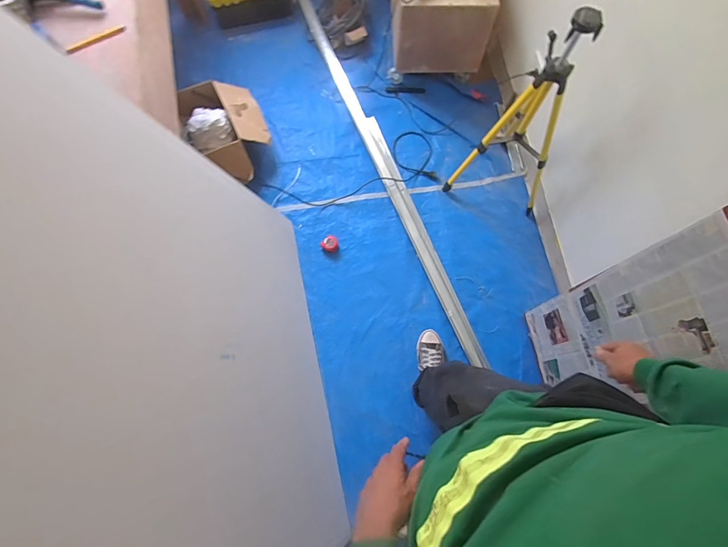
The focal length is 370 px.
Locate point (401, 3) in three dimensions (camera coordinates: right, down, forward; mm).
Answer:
(139, -1014, 1401)

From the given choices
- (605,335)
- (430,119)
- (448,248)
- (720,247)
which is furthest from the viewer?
(430,119)

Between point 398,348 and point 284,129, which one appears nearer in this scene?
point 398,348

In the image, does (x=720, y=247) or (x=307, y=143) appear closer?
(x=720, y=247)

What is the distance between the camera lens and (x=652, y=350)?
2.777 ft

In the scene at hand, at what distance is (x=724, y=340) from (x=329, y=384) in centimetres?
109.3

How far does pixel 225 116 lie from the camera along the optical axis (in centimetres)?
148.3

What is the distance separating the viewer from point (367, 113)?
5.488 ft

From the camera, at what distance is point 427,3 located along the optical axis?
1.41m

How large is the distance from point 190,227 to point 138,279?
22.9 centimetres

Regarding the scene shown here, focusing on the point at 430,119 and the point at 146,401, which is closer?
the point at 146,401

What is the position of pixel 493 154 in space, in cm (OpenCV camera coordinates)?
(58.1, -53.3, 167.7)

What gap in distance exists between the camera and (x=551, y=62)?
107.4 cm

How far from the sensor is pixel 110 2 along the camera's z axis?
99.3cm

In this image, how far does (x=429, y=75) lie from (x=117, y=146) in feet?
4.64

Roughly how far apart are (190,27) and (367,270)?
4.779 ft

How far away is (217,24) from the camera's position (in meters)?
1.79

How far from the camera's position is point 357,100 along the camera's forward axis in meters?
1.67

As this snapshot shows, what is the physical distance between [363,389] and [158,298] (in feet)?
2.62

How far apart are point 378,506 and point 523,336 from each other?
3.576 ft

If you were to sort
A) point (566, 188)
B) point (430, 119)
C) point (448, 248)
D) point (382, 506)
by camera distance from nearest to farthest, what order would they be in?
point (382, 506), point (566, 188), point (448, 248), point (430, 119)

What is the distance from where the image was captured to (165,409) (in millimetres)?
800

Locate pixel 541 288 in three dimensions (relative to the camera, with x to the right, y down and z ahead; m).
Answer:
(0.705, 0.058, 1.483)
